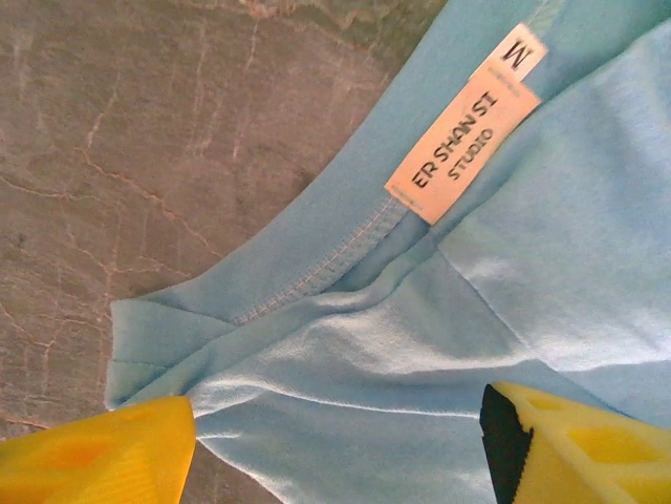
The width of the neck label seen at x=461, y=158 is 1.7 centimeters.
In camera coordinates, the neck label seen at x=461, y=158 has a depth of 10.7 centimeters.
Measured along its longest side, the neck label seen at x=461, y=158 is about 5.3 centimeters.
